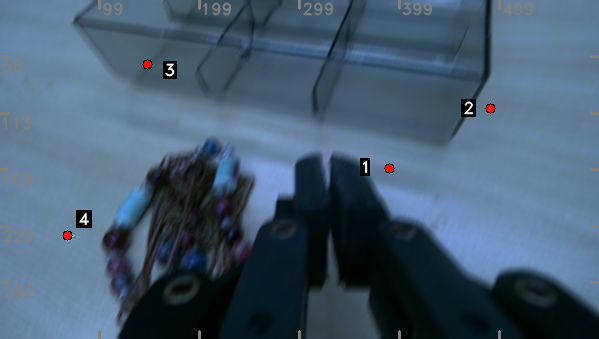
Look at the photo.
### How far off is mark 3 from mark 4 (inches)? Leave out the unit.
3.5

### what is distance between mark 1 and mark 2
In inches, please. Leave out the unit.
2.5

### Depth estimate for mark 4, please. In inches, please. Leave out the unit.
5.4

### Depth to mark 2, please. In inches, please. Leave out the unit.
6.0

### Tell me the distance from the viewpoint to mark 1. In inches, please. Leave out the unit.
5.5

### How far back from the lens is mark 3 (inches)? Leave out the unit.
6.2

